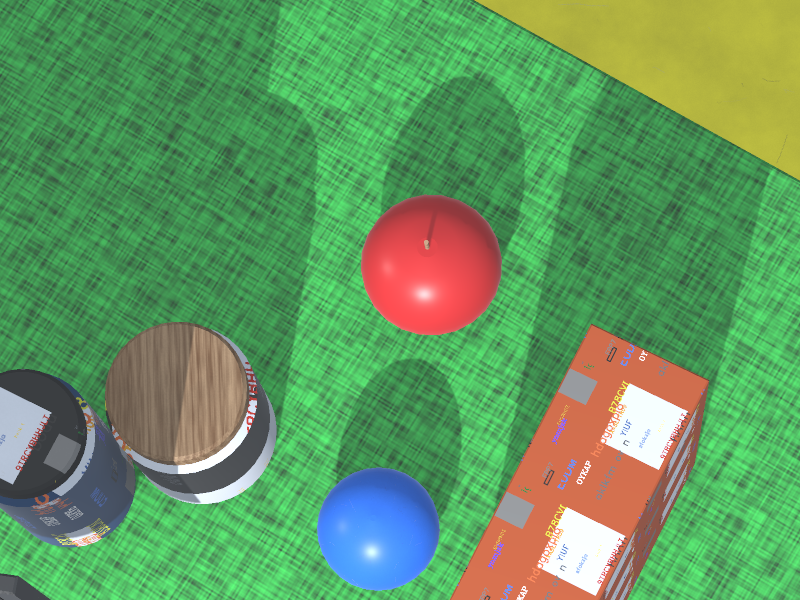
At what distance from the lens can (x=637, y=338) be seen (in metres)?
1.51

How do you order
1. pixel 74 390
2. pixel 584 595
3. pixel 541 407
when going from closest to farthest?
pixel 584 595 → pixel 74 390 → pixel 541 407

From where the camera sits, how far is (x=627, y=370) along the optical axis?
1288 millimetres

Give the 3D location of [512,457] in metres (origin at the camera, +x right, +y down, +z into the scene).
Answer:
(0.063, 0.088, 1.494)

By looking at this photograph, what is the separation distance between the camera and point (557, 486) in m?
1.28

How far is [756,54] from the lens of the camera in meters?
2.32

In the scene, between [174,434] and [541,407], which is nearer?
[174,434]

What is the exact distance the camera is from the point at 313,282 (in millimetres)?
1528

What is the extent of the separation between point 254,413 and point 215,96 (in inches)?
9.19

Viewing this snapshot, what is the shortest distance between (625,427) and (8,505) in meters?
0.33

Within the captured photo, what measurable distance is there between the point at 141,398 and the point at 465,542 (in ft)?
0.68

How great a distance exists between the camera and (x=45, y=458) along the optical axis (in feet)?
4.45

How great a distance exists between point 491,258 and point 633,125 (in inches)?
5.30

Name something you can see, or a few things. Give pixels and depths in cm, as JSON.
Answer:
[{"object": "ball", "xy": [378, 529], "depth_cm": 142.2}]

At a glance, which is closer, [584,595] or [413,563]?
[584,595]

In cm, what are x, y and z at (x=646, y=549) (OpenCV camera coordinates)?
(13.2, 13.3, 142.6)

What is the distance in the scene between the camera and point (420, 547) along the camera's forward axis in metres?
1.43

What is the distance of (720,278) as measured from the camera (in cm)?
151.1
